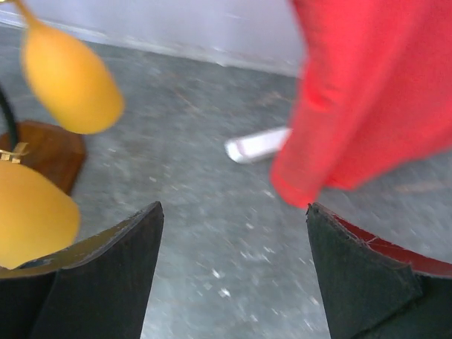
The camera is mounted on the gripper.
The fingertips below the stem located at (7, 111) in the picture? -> Yes
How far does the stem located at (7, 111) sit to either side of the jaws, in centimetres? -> Left by 27.9 centimetres
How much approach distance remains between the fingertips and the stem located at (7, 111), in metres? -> About 0.207 metres
